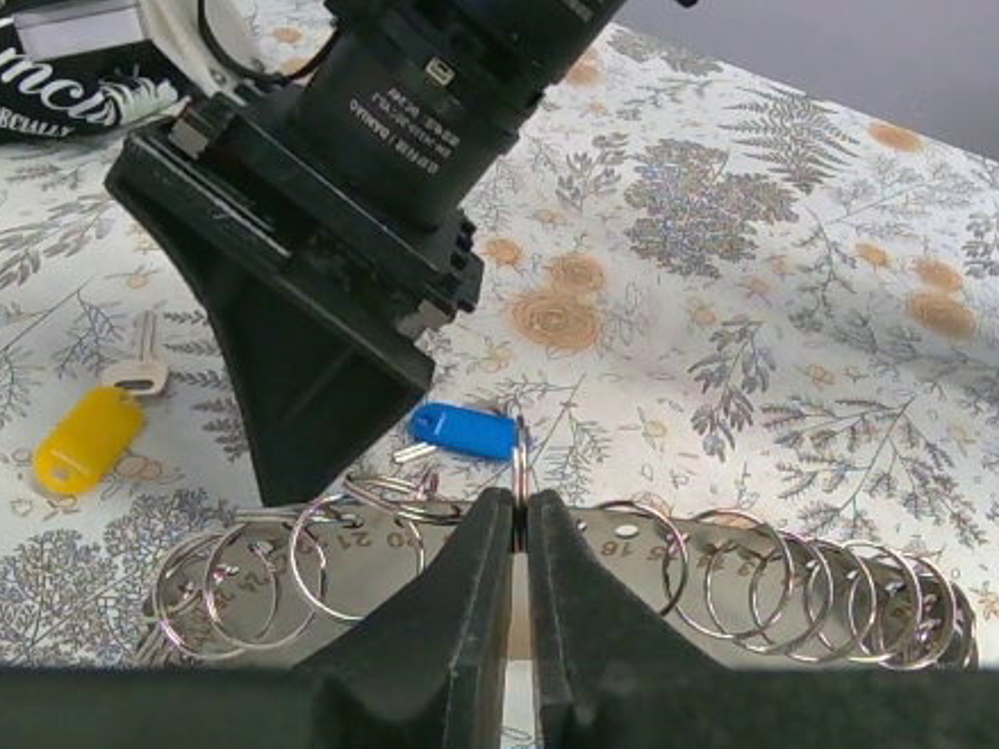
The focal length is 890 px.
If the box drawn around the tag at (474,433) is expanded until it covers the yellow-tagged key at (101,429) too, which vertical edge of the box stays where it was, the right or left one? Return JSON.

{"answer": "right"}

Which way should the camera turn, left or right, for the yellow-tagged key at (101,429) to still be visible after whatever is at the centre of the current view has left the frame? Return JSON.

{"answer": "left"}

